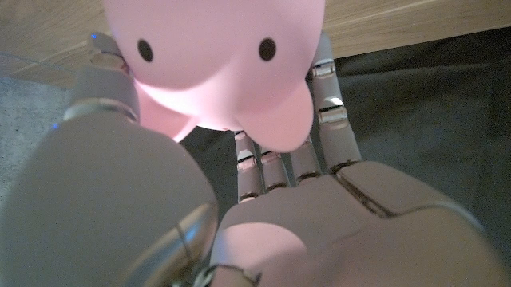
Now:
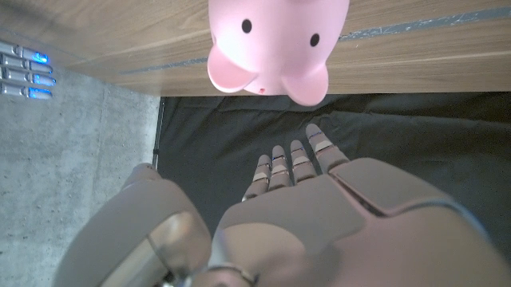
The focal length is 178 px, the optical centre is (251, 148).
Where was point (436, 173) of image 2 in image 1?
[407, 121]
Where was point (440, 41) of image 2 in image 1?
out of view
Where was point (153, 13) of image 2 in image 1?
out of view
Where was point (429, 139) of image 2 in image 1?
[398, 91]
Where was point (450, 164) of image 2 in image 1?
[418, 111]
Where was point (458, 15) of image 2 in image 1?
out of view
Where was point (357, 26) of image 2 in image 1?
out of view
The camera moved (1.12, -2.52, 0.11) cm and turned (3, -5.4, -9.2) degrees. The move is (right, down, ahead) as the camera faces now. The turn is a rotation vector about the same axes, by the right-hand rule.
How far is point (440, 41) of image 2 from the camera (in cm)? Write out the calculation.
Same point in image 1: out of view, so can't triangulate
Depth by eye ≈ 24.3 cm
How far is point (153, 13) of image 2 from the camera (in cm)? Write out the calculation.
Same point in image 1: out of view, so can't triangulate
Depth by eye ≈ 26.3 cm
